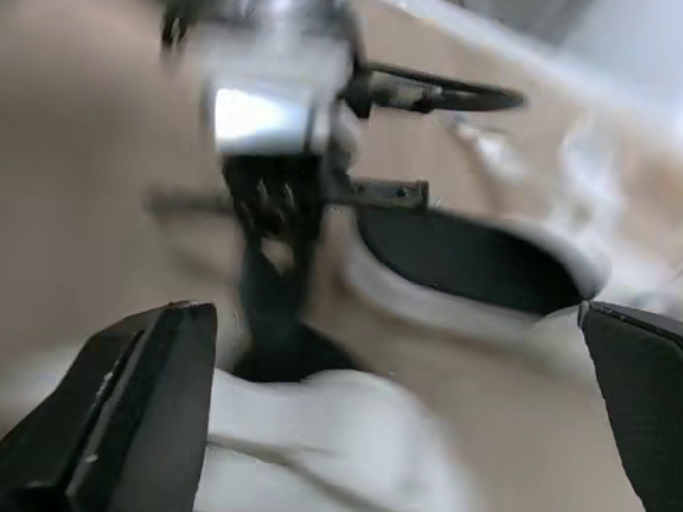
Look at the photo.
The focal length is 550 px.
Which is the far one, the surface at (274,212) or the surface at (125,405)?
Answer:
The surface at (274,212) is more distant.
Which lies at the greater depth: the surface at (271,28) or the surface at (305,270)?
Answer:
That's the surface at (305,270).
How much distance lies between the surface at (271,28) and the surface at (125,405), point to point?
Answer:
About 167 mm apart.
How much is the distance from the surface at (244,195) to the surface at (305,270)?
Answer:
Straight line: 41 mm.
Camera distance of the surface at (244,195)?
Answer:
The camera is 214 mm from the surface at (244,195).
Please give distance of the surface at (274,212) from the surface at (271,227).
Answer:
Around 7 mm, point to point.
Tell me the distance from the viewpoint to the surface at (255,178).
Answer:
Close to 210 mm.
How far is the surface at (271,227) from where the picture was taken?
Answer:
It's roughly 221 mm from the lens.
